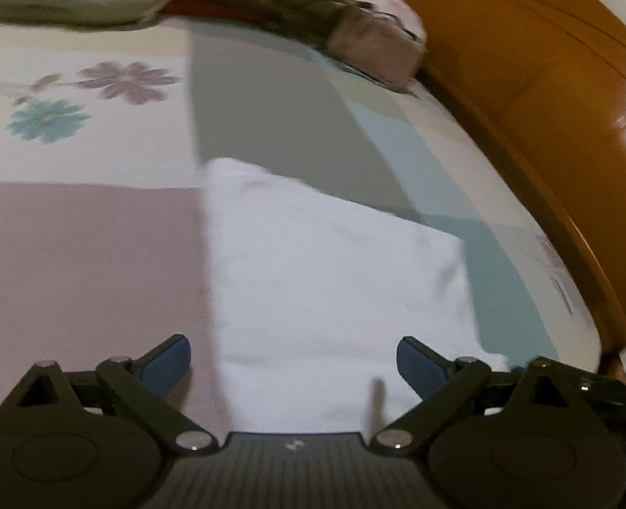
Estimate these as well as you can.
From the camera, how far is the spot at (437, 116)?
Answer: 74.5 cm
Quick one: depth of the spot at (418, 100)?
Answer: 75.8 cm
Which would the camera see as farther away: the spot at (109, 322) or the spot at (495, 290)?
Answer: the spot at (495, 290)
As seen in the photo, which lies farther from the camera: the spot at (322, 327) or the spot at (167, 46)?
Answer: the spot at (167, 46)
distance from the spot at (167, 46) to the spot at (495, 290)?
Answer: 51.8 cm
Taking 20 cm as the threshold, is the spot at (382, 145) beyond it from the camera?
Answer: yes
